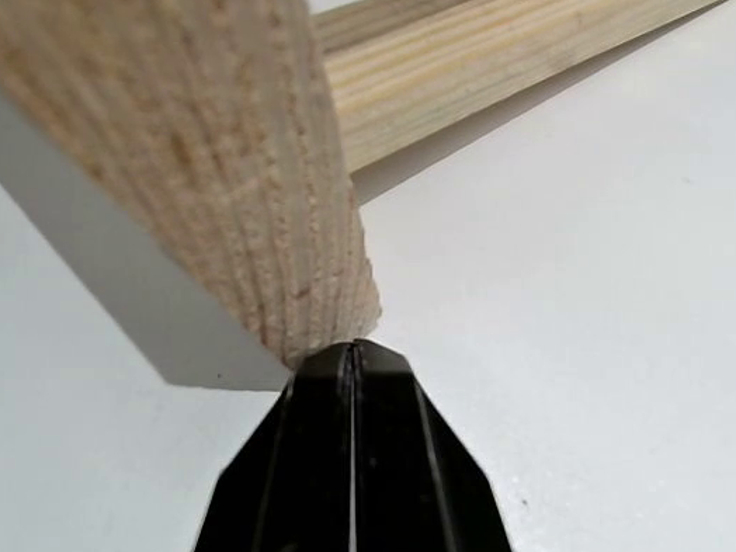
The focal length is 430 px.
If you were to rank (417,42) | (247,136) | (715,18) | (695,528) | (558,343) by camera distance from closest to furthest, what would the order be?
(247,136)
(695,528)
(558,343)
(417,42)
(715,18)

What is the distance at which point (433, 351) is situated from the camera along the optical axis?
10.5cm

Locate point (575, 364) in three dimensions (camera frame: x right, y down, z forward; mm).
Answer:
(50, 22, 103)

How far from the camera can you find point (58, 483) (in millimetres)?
87

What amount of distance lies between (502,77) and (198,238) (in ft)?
0.38

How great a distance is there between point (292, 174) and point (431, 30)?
0.09 m

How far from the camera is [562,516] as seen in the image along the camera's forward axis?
0.08 m

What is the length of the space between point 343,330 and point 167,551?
0.06 meters

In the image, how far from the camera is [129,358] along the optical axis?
0.345 ft

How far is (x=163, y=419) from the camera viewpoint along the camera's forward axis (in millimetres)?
95

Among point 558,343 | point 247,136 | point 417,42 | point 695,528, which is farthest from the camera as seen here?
point 417,42

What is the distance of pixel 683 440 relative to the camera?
0.304 feet

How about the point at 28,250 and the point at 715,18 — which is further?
the point at 715,18

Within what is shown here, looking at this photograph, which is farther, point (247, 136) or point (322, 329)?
point (322, 329)

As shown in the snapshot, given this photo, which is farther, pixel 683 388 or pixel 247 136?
pixel 683 388

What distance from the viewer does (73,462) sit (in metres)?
0.09

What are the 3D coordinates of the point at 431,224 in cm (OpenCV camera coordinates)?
(1.9, -1.5, 13.3)

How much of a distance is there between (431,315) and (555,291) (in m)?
0.03

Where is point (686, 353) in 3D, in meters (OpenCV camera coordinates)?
(0.078, 0.019, 0.106)

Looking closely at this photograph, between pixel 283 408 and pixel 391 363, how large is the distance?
0.87 inches

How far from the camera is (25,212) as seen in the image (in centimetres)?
14.1

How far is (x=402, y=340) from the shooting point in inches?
4.22
